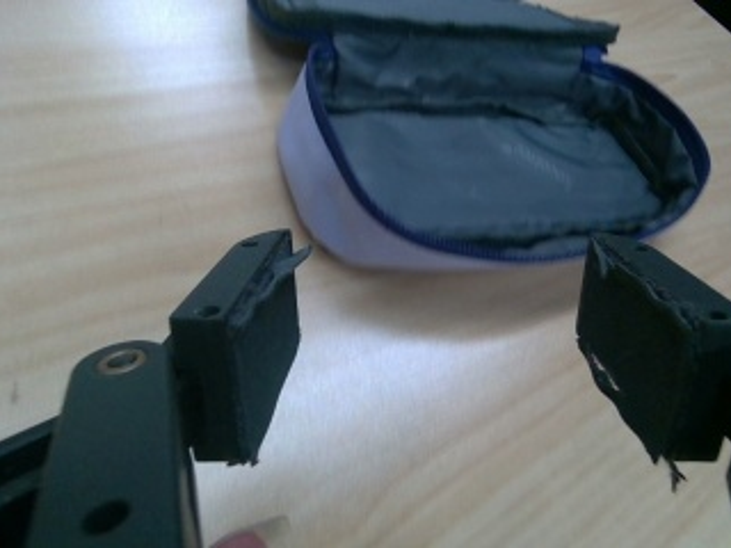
Input: For this photo, is pixel (348, 496) or pixel (35, 28) closer to the camera?
Output: pixel (348, 496)
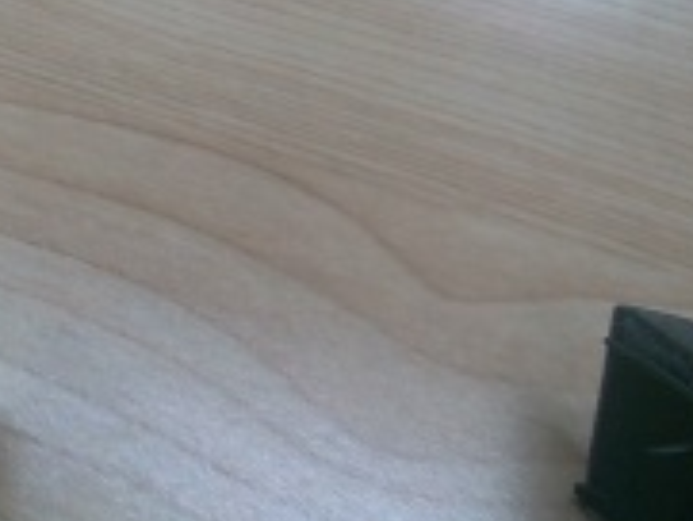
Input: For this photo, is pixel (208, 40) or pixel (583, 396) closer to the camera?
Output: pixel (583, 396)
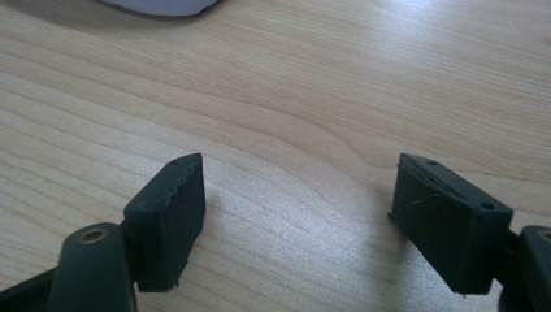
Input: For this photo, is pixel (250, 151) or pixel (211, 261) closer to the camera?
Output: pixel (211, 261)
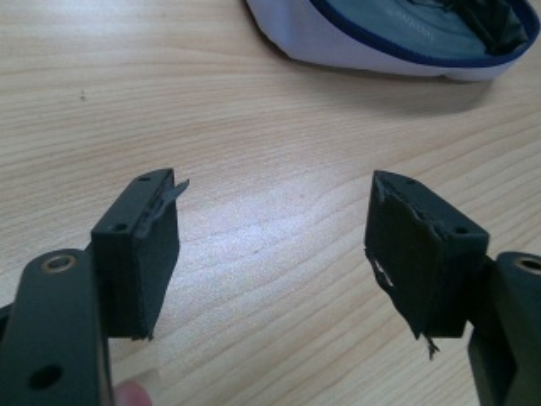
Input: For this photo, is pixel (518, 261) or pixel (107, 32) closer to the camera?
Output: pixel (518, 261)
